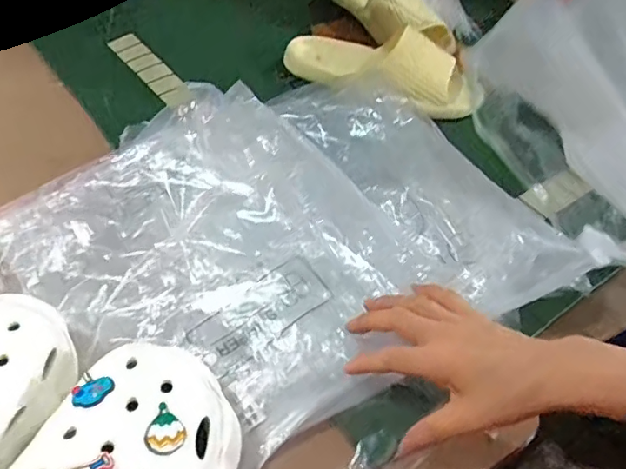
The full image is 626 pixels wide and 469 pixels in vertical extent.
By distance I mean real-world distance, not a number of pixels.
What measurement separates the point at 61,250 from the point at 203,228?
130 mm

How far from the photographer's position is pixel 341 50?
0.762 m

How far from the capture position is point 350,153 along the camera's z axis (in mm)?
580

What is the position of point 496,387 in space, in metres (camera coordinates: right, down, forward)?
(0.123, 0.102, 0.363)

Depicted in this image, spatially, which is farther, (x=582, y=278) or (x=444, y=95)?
(x=444, y=95)

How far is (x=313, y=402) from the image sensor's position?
41.4cm

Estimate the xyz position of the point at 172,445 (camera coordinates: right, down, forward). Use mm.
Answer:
(-82, 124, 319)

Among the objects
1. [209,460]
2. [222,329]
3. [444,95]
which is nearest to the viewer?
[209,460]

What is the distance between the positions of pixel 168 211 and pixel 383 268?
206 mm

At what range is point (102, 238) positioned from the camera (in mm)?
502

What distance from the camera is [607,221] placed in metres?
0.579

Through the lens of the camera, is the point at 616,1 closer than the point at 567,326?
No

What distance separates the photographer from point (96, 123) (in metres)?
0.649

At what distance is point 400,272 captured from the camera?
463 millimetres

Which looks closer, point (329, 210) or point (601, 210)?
point (329, 210)

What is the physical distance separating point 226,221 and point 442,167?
22.8cm

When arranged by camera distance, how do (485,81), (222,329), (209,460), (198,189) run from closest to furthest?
(209,460) < (222,329) < (198,189) < (485,81)

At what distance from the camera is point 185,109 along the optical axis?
53.7cm

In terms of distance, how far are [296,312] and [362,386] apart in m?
0.085

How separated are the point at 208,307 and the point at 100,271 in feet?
0.344

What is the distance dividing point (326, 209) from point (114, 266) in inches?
7.76

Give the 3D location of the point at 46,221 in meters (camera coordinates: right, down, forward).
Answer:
(-0.248, -0.012, 0.506)

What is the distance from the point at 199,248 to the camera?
489 mm
